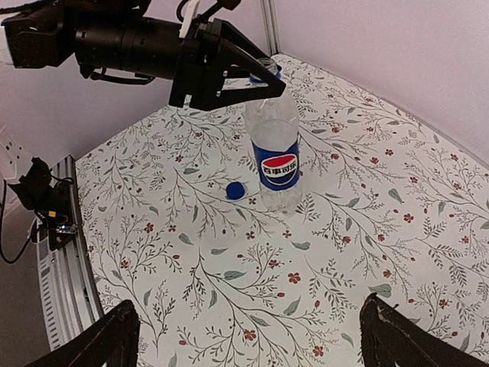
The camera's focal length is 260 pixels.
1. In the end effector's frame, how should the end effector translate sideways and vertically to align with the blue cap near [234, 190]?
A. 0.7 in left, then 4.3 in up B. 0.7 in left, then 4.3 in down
B.
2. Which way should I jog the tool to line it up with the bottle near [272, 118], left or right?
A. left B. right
B.
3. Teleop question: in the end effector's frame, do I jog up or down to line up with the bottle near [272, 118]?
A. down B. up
B.
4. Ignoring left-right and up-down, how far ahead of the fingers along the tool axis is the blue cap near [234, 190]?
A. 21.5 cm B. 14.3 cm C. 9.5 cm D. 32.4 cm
D.
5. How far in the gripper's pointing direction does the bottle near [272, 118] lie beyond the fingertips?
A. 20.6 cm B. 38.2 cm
A.
